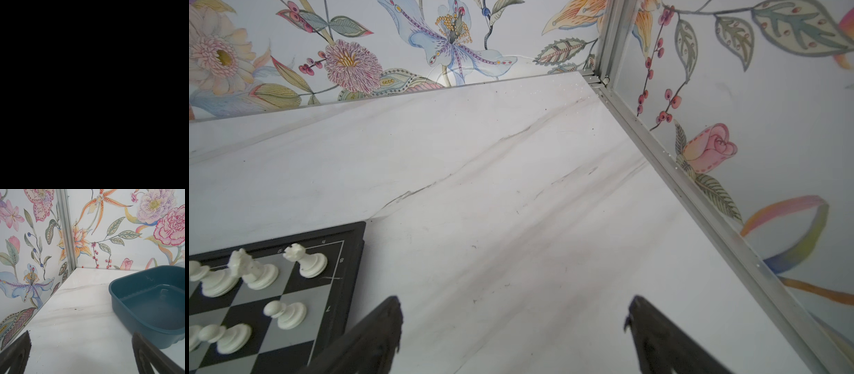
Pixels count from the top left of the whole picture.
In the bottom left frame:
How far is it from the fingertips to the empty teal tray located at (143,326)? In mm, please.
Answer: 128 mm.
